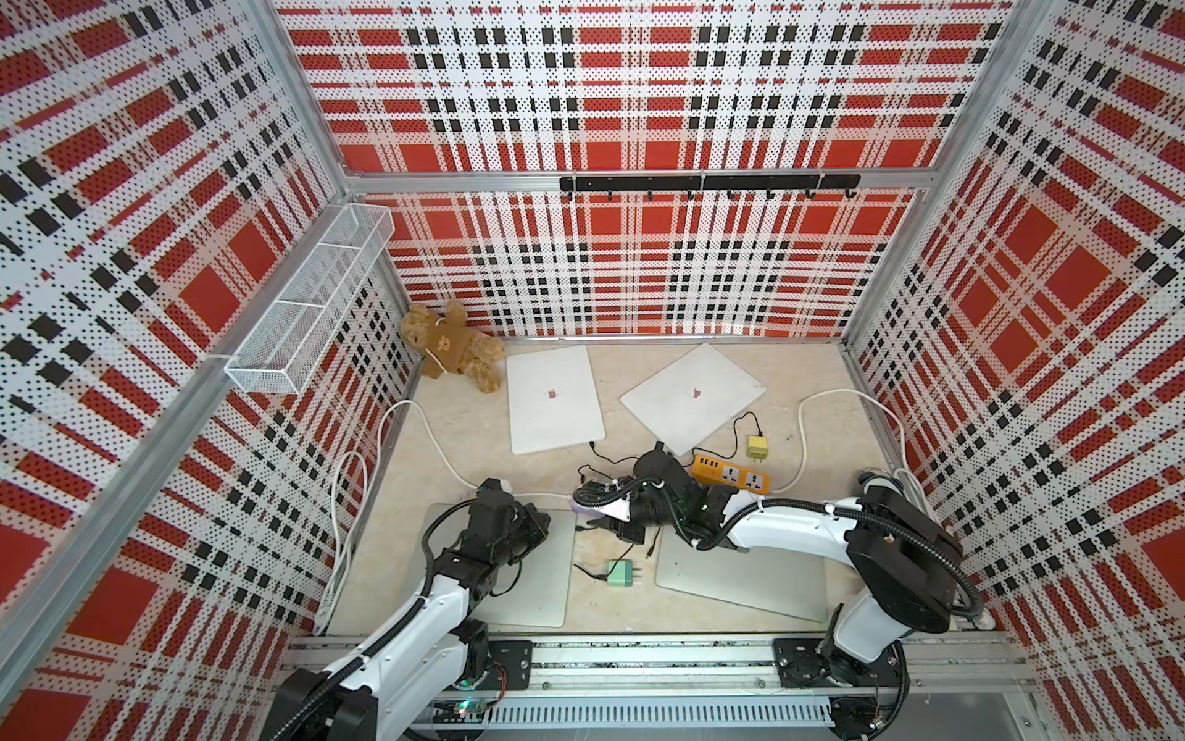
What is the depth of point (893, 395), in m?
1.102
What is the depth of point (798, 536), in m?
0.522
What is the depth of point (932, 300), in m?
0.960
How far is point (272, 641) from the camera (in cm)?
73.8
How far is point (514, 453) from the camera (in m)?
1.008
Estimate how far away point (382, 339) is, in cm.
108.6
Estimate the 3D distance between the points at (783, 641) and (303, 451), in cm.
90.8
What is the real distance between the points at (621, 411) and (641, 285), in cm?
33.2
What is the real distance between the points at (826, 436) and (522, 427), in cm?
70.3
